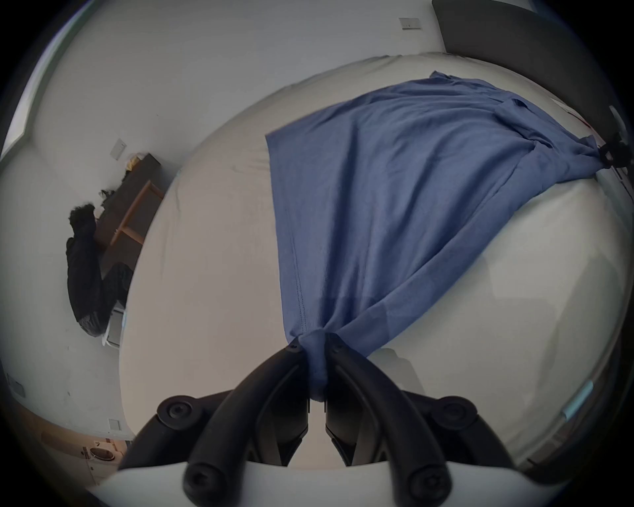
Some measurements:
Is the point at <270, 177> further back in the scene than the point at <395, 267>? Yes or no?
Yes.
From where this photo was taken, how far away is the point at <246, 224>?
About 26.2 centimetres.
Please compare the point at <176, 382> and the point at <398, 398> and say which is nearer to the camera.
The point at <398, 398>.
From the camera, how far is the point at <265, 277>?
About 20.2 centimetres.
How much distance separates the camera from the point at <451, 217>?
About 14.0 centimetres.
